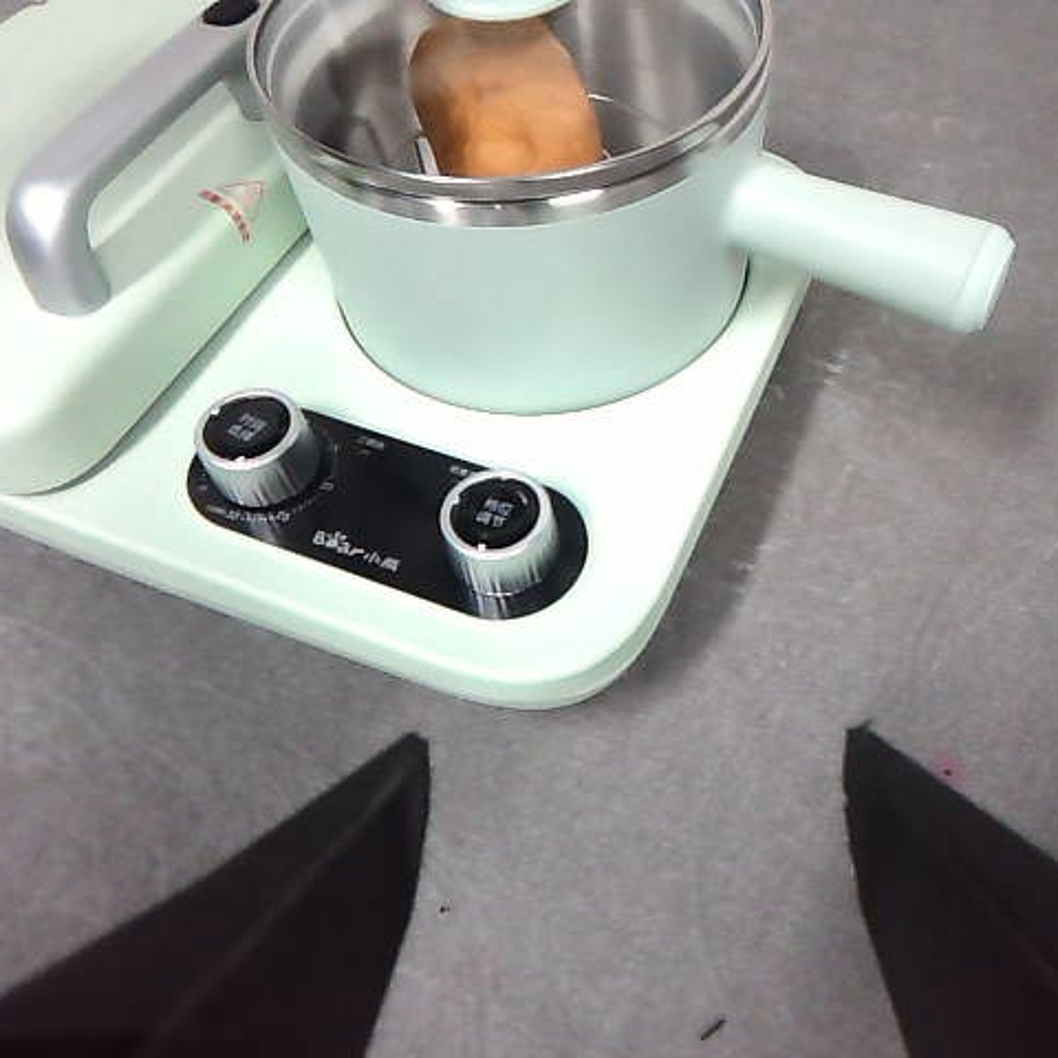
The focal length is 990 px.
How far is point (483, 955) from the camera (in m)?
0.29
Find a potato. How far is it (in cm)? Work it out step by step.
Location: (505, 100)
Endpoints: (411, 89), (585, 89)
Size in the image = 585 - 411 = 174 px
True size ≈ 5.7 cm
Distance from the camera = focal length × true size / size in the image = 990 × 5.7 / 174 = 32.4 cm
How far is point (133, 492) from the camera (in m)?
0.32
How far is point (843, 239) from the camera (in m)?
0.29
